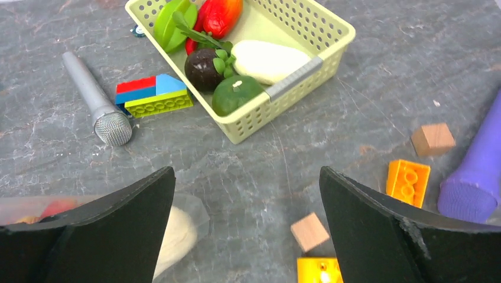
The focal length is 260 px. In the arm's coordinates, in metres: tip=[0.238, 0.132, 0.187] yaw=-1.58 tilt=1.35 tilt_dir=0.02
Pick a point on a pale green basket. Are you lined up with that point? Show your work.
Pale green basket: pixel (295, 23)
Where the gripper would land if lowered vertically: (267, 221)
Offset right in the image ≈ 0.055 m
Offset up in the image ≈ 0.298 m
Image right, in the arm's axes = (cos(yaw), sin(yaw)) = (cos(-1.58), sin(-1.58)) = (-0.009, -1.000)
Image up, in the arm's axes = (-sin(yaw), cos(yaw)) = (1.000, -0.009)
Move = offset right × image right + offset up × image up = 0.055 × (-0.009, -1.000) + 0.298 × (1.000, -0.009) = (0.298, -0.058) m
Goal = tip + move = (0.238, 0.132) + (0.298, -0.058) = (0.536, 0.074) m
Distance to move = √(0.298² + (-0.058)²) = 0.304 m
Lined up (within 0.02 m)? 0.304 ≥ 0.02, so no
